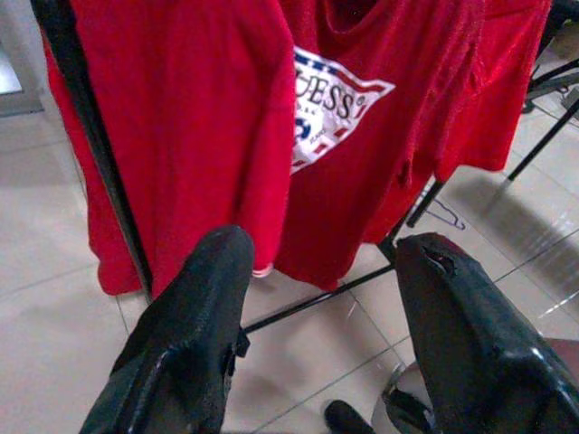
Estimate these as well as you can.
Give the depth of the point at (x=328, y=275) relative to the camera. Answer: 797 mm.
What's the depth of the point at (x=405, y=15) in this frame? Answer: 424 mm.
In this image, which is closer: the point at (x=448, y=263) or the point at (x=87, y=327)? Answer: The point at (x=448, y=263).
